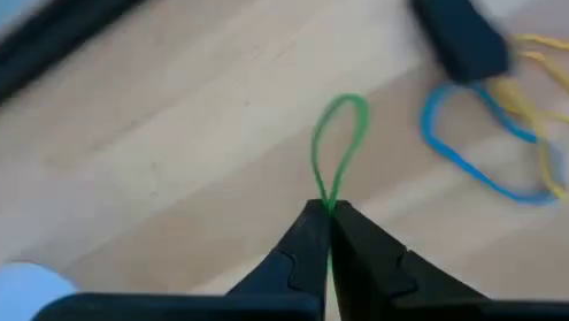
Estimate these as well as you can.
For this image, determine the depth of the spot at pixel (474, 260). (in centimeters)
Depth: 18.5 cm.

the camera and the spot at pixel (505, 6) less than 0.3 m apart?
Yes

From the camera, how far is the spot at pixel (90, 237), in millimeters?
That's 213 mm.

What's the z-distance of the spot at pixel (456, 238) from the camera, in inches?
Somewhere near 7.3 in.

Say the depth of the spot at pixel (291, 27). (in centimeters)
17.9 cm or so.

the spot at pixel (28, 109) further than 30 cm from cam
No

